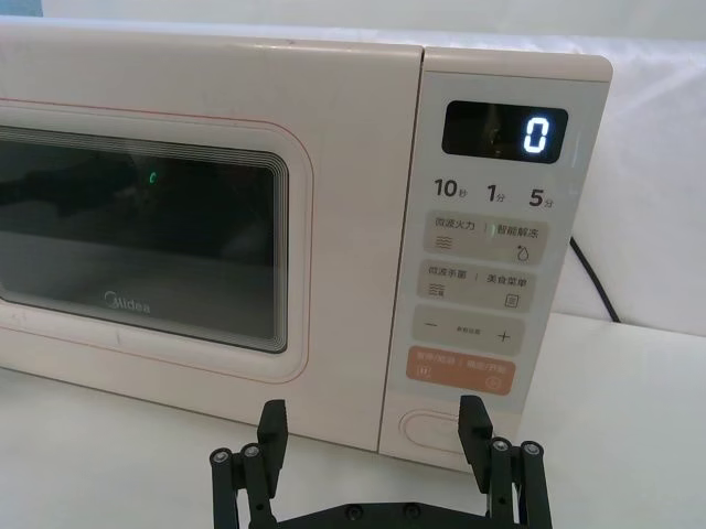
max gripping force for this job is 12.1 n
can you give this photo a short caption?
gripper in front of a microwave

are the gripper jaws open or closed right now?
open

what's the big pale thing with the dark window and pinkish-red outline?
a midea microwave

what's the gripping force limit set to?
12.1 n

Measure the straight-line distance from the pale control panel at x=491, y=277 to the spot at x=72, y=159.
Around 10.0 inches, point to point.

